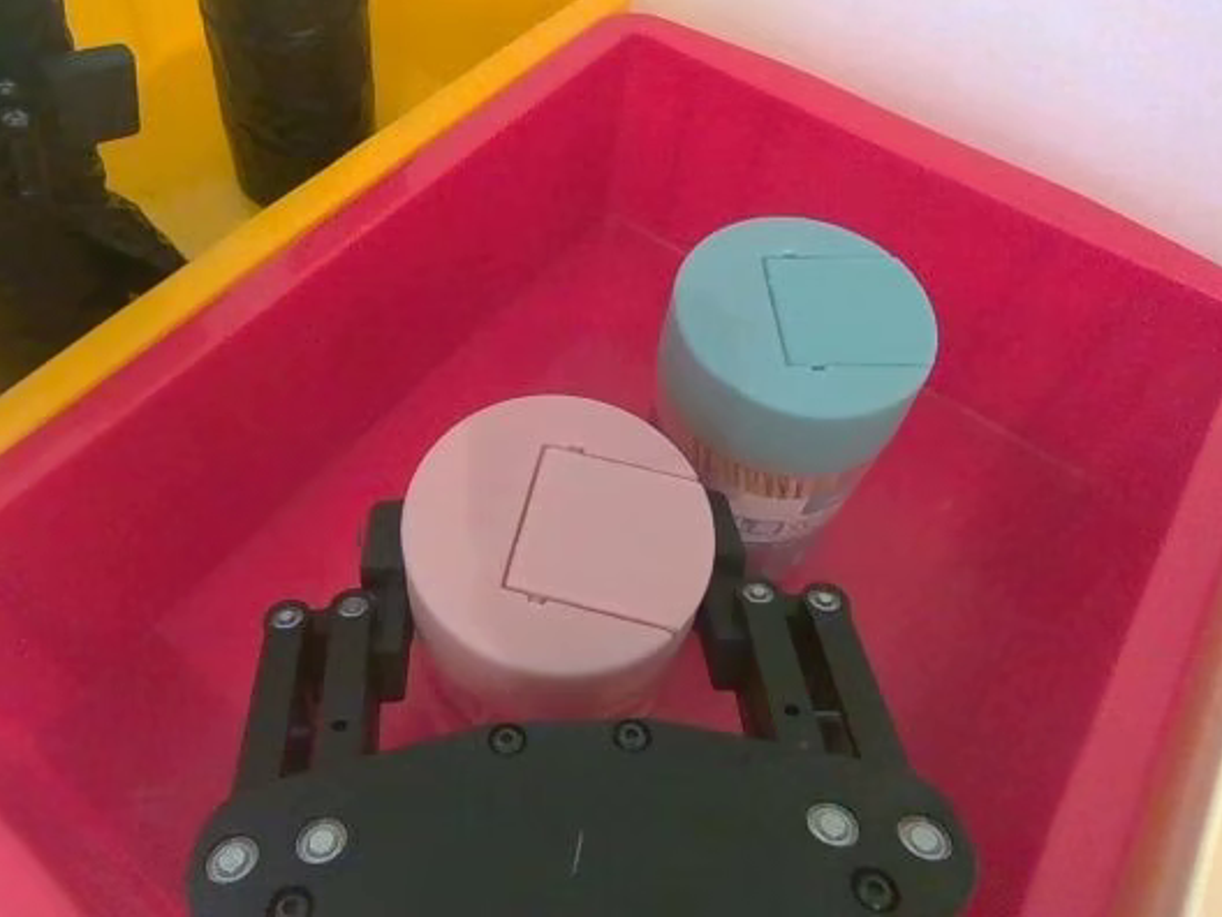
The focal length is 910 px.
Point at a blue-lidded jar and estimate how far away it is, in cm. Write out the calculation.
Position in the image: (799, 327)
Endpoints: (671, 300), (875, 453)
Span in pixels = sqrt((875 - 671)^2 + (453 - 300)^2) = 255 px
Physical span ≈ 4.6 cm
Depth = focal length * physical span / span in pixels = 910 * 4.6 / 255 = 16.4 cm
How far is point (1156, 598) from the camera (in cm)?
14.8
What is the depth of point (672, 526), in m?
0.149
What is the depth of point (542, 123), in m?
0.235
